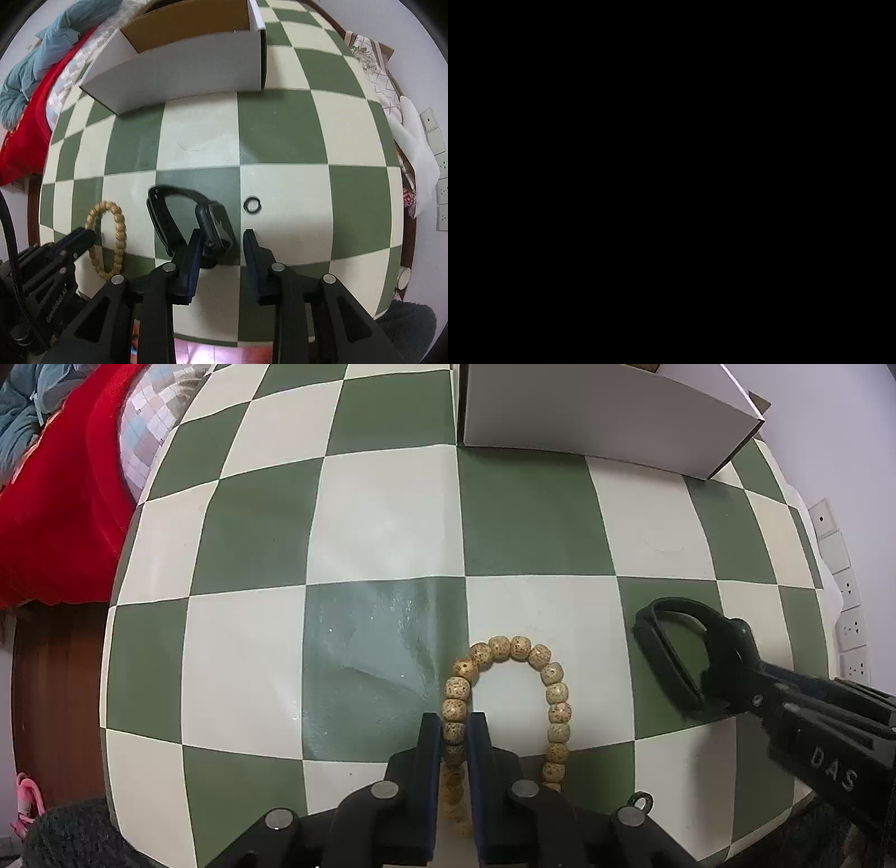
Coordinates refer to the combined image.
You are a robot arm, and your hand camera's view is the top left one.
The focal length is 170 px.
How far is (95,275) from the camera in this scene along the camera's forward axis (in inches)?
5.85

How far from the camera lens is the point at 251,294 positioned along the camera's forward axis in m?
0.12

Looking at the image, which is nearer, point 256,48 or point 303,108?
point 256,48

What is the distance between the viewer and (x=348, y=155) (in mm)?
122

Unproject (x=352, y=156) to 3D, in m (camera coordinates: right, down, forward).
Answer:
(0.118, -0.031, 0.121)

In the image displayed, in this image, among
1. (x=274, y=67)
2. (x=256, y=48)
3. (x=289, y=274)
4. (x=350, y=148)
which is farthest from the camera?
(x=274, y=67)

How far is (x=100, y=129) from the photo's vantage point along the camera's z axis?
6.96 inches

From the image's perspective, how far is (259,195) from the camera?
0.433 feet

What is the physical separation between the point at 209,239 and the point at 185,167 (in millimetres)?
71

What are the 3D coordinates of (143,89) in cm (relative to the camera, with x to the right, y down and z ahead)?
(-7.8, -10.0, 13.5)

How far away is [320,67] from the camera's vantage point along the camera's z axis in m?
0.14

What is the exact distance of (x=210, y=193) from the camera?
0.14 meters

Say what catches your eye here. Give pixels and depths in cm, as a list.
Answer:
- black smartwatch (215, 223): 10.1 cm

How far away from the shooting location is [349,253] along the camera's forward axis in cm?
11.1

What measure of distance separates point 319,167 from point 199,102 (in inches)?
4.94

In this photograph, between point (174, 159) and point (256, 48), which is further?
point (174, 159)

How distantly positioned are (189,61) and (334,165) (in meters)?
0.15

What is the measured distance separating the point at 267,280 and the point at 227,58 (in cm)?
14.9
